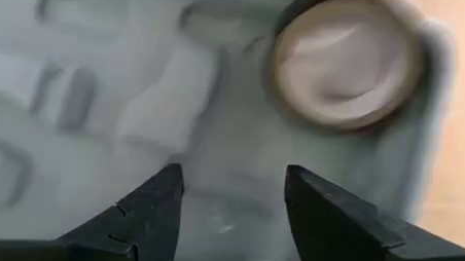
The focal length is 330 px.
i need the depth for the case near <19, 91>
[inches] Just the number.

4.8

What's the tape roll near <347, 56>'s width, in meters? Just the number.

0.042

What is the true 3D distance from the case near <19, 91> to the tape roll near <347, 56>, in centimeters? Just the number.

11.6

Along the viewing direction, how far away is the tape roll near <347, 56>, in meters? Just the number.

0.107

